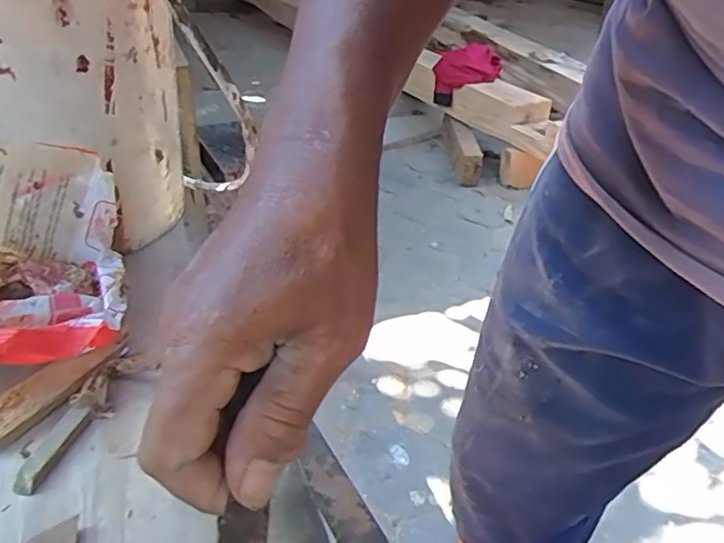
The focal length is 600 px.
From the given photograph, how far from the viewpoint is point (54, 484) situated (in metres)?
0.249

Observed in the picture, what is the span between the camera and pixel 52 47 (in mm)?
314

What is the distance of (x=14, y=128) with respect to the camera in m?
0.321

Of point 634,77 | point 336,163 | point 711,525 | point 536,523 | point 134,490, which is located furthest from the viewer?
point 711,525

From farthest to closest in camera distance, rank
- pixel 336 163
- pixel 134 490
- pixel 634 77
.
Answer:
1. pixel 634 77
2. pixel 134 490
3. pixel 336 163

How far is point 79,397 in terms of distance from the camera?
0.902 feet

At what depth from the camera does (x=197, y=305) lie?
0.688 feet

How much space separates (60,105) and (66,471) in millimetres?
198

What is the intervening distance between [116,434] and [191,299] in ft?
0.340

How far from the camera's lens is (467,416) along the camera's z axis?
1.723ft

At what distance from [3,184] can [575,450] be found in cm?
42.8

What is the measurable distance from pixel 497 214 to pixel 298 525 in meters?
1.764

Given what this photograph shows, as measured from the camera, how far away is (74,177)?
1.127 feet

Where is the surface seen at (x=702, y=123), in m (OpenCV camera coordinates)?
(0.168, -0.073, 0.310)

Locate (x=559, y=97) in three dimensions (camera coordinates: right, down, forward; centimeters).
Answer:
(73.2, -64.9, 230.2)

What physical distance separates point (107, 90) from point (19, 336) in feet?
0.515

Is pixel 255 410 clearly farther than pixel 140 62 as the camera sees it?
No

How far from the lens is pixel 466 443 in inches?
20.67

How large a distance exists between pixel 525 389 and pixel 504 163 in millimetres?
1640

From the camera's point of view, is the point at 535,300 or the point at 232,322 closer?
the point at 232,322

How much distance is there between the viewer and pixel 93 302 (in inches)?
12.43

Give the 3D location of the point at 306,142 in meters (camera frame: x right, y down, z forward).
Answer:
(-0.021, -0.049, 0.230)
